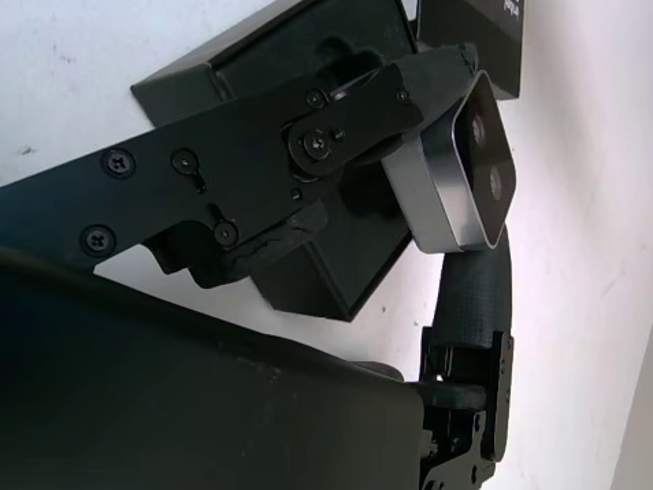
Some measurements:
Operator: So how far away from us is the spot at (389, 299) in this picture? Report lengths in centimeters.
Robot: about 25.5 centimeters
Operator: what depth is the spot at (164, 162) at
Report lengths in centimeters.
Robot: about 7.7 centimeters
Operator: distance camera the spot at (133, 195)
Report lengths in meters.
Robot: about 0.074 meters
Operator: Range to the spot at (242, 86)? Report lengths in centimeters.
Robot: about 13.9 centimeters
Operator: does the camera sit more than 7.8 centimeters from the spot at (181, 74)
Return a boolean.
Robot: true
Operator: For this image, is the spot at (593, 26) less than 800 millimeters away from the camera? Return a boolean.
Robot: true
